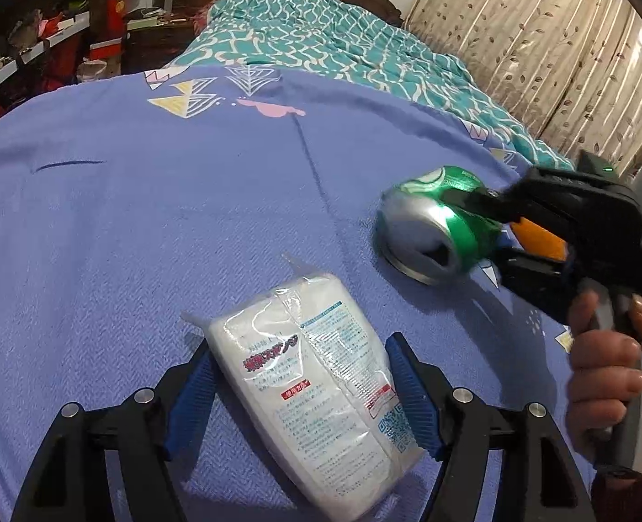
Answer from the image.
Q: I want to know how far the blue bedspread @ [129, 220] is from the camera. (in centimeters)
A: Depth: 14.5 centimeters.
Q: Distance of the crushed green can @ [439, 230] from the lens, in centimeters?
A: 15.3 centimeters.
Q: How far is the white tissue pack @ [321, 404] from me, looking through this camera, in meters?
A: The camera is 0.093 meters from the white tissue pack @ [321, 404].
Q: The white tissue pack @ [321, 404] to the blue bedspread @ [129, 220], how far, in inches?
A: Roughly 6.0 inches.
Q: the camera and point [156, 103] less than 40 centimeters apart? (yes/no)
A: yes
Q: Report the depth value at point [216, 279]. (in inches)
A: Maybe 5.7 inches.
